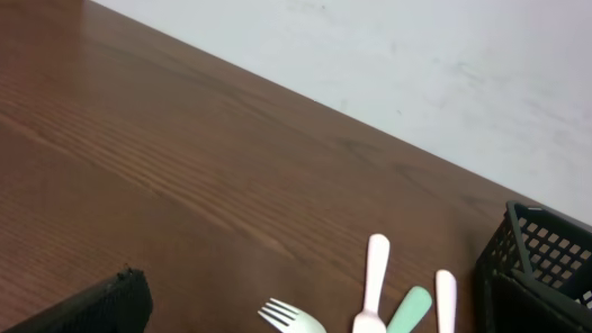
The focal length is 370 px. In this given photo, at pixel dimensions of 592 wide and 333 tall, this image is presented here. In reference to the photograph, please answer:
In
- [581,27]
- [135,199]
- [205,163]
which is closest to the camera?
[135,199]

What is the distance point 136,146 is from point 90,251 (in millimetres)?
139

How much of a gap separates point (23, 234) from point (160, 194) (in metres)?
0.105

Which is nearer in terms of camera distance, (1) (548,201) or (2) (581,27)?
(2) (581,27)

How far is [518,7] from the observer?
1.502 feet

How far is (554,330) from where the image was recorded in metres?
0.067

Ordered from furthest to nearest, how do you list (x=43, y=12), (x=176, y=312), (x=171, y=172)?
(x=43, y=12) > (x=171, y=172) > (x=176, y=312)

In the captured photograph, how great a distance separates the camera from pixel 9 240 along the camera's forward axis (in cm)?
26.3

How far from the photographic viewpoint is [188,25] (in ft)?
2.049

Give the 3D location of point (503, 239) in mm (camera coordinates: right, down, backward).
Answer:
(204, 71, -346)

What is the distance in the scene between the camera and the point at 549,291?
0.253ft

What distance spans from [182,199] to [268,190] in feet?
0.301

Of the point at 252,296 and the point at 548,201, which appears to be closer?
the point at 252,296

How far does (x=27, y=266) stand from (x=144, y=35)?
46.6cm

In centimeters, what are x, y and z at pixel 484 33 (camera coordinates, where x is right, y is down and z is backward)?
(26.1, -18.5, -48.6)

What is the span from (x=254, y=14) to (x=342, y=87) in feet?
0.594

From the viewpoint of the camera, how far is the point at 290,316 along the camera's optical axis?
28.6 cm

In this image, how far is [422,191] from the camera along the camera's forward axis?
1.657 ft

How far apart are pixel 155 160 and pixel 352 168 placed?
0.813 feet

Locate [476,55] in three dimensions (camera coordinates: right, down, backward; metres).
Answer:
(0.259, -0.159, -0.504)

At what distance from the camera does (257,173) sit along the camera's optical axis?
41.7 cm

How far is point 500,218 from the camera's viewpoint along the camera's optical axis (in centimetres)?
51.8
